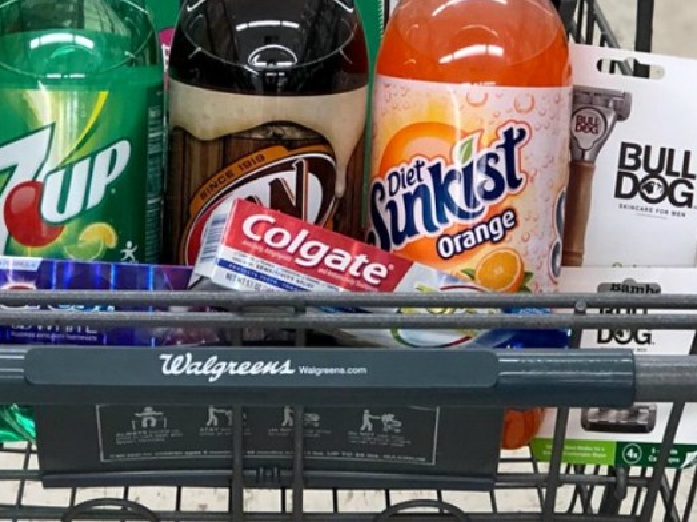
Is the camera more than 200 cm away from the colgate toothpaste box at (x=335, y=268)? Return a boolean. False
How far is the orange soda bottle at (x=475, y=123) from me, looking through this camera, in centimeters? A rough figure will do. 115 cm
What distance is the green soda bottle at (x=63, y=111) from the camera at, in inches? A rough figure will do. 45 in
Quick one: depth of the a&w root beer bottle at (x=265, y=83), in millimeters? 1172 mm
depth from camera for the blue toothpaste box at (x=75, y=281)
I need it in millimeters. 1136 mm
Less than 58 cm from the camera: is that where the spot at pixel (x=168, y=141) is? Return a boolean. False
